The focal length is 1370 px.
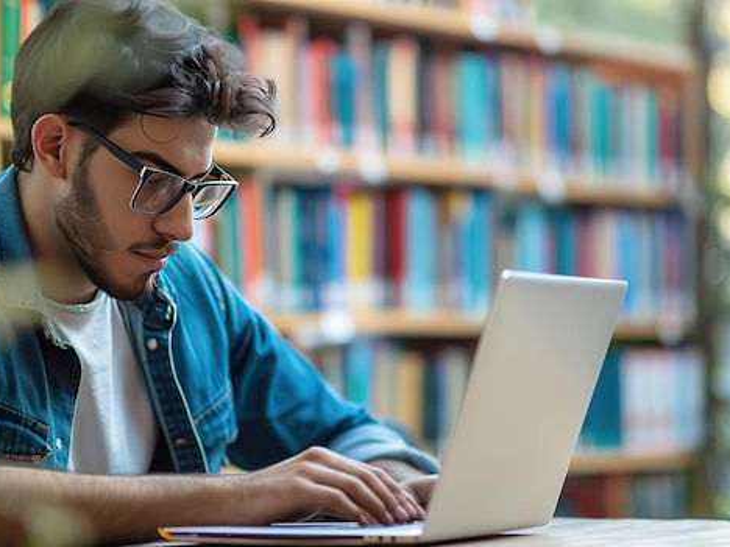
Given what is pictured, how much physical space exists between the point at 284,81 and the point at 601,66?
127 centimetres

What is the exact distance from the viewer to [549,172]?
11.7 ft

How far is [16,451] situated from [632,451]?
101 inches

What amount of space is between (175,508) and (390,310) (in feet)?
6.82

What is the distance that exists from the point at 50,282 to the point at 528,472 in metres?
0.63

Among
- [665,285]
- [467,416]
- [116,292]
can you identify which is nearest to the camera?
[467,416]

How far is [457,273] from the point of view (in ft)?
10.9

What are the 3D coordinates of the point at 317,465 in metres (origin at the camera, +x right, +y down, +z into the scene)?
(-0.04, 0.16, 1.14)

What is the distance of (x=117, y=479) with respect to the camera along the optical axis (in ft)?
3.73

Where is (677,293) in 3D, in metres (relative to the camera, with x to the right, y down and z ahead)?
(0.89, 0.06, 3.92)

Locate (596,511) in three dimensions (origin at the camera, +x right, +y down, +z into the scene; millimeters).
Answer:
(622, 640, 3681)

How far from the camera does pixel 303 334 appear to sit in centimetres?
295

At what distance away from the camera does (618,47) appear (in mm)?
3802

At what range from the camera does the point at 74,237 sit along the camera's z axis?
59.3 inches

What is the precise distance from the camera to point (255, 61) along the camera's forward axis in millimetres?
2893

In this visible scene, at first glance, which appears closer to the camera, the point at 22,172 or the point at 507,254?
the point at 22,172

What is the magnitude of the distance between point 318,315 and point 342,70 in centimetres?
56

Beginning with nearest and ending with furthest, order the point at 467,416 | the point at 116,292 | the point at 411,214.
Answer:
the point at 467,416, the point at 116,292, the point at 411,214

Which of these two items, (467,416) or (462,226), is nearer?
(467,416)

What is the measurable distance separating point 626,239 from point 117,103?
100 inches

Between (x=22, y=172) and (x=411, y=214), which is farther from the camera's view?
(x=411, y=214)

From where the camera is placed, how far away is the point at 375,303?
317 centimetres

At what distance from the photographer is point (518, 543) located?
1.13 meters
